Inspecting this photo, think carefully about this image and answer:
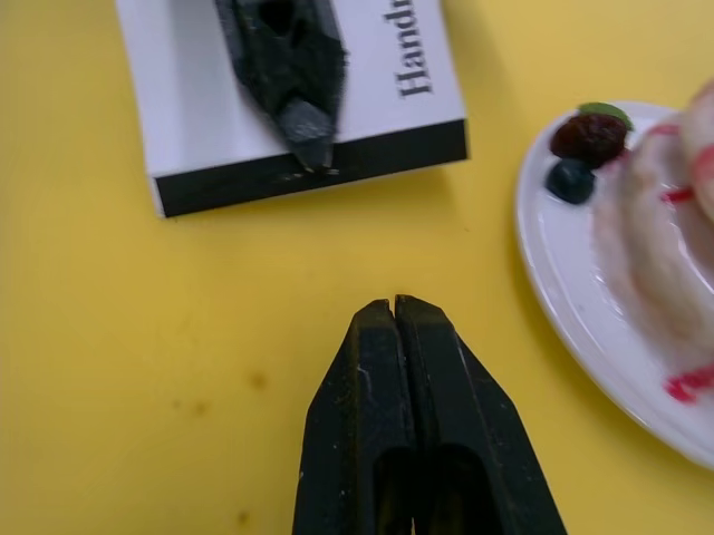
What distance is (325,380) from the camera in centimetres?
7.3

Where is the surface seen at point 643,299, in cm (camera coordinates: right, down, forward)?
(7.0, 0.8, 10.7)

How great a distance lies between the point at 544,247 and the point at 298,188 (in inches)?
2.76

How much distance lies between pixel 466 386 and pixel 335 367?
2.3cm

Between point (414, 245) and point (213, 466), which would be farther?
point (414, 245)

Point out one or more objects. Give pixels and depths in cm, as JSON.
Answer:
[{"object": "dark striking strip", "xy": [314, 178], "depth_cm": 11.6}, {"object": "white plate", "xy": [557, 279], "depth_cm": 11.9}]

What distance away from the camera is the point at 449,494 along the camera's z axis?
0.062 m

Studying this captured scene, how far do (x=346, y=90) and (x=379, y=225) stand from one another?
1.47 inches

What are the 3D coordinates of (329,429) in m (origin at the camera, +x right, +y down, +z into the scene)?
(-0.004, 0.024, 0.064)

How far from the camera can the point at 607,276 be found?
0.377 ft

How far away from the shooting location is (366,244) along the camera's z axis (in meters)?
0.120

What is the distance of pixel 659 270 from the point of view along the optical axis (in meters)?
0.103

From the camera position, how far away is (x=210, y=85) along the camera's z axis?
4.58 inches

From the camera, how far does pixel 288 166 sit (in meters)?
0.114

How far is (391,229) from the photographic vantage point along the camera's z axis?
0.123m

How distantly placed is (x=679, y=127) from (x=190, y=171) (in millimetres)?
124
